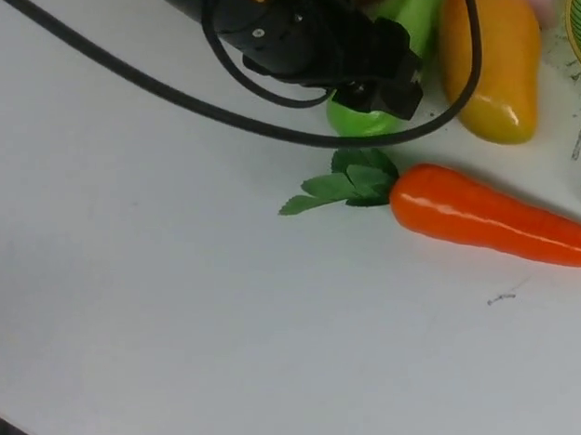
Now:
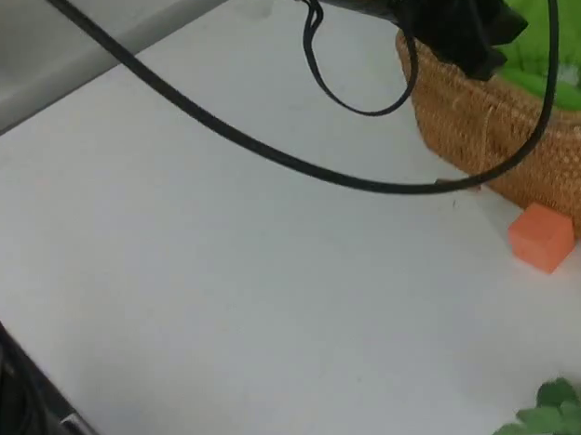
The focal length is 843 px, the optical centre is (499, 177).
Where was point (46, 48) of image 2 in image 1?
out of view
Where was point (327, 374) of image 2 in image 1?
[99, 194]
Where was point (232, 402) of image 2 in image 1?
out of view
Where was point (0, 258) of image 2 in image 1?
out of view
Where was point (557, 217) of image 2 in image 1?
out of view
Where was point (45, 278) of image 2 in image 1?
out of view
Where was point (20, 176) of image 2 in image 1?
out of view
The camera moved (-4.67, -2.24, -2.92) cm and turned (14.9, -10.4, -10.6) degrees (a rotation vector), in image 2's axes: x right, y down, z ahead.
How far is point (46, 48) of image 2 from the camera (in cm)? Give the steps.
In image 1: out of view, so can't triangulate
Depth ≈ 103.9 cm
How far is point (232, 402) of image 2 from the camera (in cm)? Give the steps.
In image 1: out of view, so can't triangulate
Depth ≈ 61.3 cm
